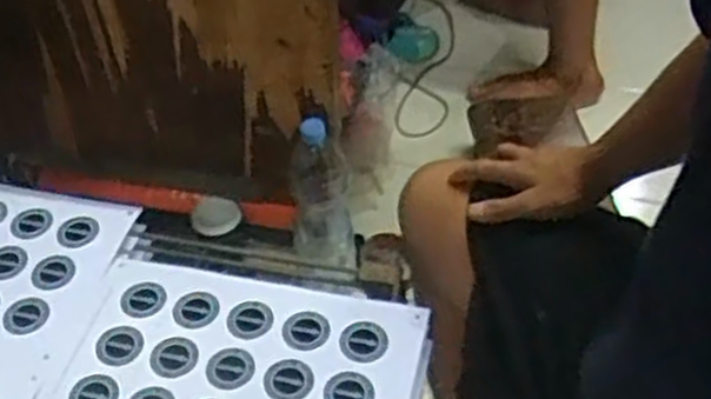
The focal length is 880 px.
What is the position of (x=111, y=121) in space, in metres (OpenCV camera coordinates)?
(-0.373, -0.119, 1.331)

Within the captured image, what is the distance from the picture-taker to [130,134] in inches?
53.41

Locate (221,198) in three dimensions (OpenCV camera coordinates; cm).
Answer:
(-20.4, -0.2, 134.0)

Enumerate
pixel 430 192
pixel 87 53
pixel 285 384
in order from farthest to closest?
pixel 87 53, pixel 430 192, pixel 285 384

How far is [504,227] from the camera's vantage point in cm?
75.4

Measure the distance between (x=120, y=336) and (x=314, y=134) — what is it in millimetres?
435

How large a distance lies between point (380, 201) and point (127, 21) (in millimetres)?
536

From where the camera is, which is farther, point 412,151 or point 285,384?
point 412,151

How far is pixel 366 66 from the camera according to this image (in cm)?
167.5

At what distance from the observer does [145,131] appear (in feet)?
4.477

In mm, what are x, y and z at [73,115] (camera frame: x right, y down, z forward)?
(-420, -125, 1298)

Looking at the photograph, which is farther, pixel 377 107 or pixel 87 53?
pixel 377 107

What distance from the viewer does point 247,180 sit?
132.3cm

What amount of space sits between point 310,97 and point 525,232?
50.7 cm

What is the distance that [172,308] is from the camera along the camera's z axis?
2.821ft

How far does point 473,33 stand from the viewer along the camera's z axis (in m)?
1.846

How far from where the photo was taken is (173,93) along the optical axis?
1349 mm

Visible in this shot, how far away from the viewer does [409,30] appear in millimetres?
1818

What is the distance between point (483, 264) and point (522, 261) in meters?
0.033

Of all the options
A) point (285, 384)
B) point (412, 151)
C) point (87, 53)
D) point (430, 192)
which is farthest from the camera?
point (412, 151)

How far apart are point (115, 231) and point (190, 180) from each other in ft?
1.326

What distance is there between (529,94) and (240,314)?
96.0cm

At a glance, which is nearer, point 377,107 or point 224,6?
point 224,6
